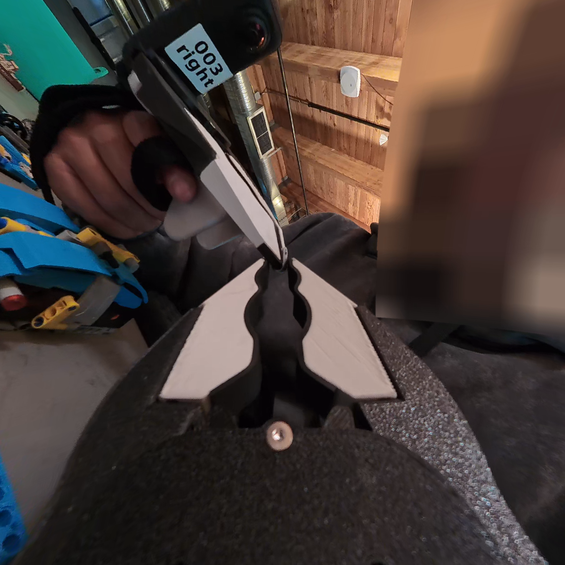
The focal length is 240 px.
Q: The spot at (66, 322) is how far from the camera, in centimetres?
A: Looks like 14.7 centimetres.
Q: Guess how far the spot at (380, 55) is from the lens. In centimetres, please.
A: I'd estimate 241.1 centimetres.
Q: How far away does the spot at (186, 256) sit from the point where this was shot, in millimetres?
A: It's about 321 millimetres away.
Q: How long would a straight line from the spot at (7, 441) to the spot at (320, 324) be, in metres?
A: Approximately 0.138 metres.
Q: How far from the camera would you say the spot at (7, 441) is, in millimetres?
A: It's 98 millimetres away.
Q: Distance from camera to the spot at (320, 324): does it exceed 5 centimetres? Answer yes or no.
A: Yes.
